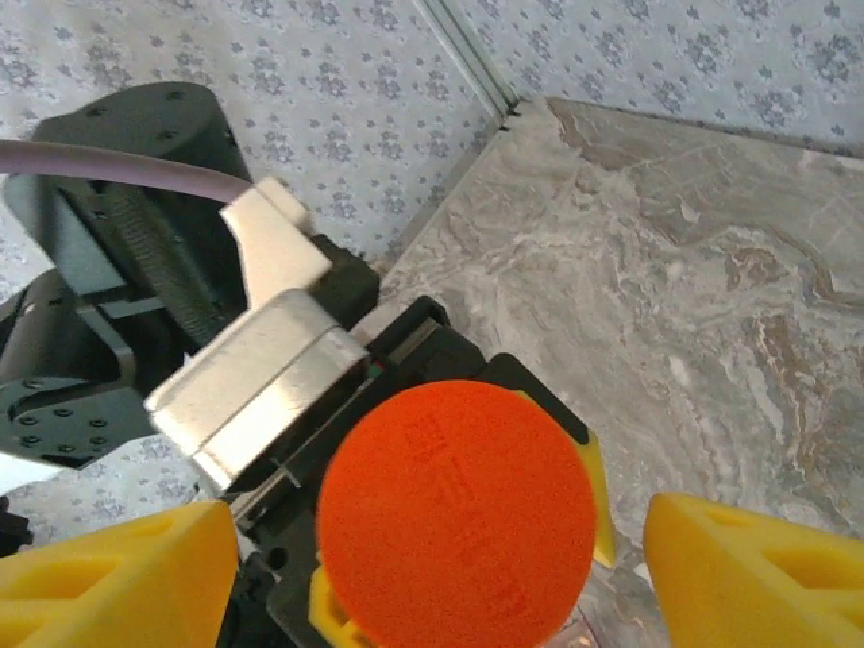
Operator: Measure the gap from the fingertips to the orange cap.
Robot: ~0.2 inches
